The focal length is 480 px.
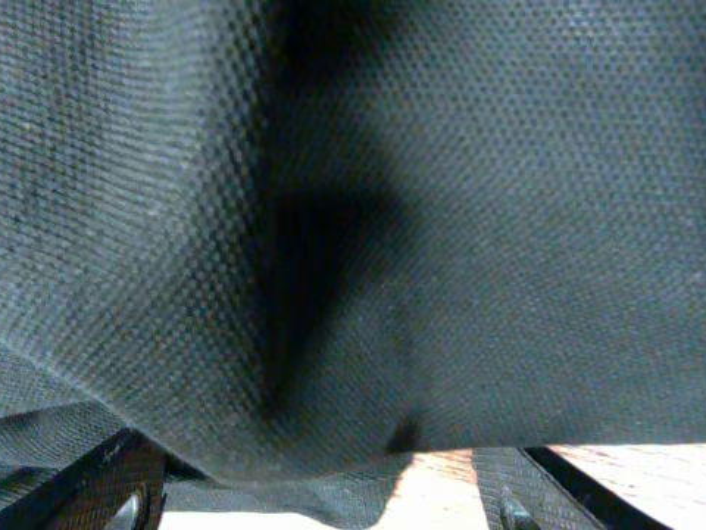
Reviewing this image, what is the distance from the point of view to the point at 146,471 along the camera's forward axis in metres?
0.082

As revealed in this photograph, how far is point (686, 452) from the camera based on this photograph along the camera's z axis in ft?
0.296

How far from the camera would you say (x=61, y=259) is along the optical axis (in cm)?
5.7

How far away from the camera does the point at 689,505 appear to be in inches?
3.61

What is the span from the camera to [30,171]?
5.7 centimetres

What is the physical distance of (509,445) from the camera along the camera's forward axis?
0.081 metres
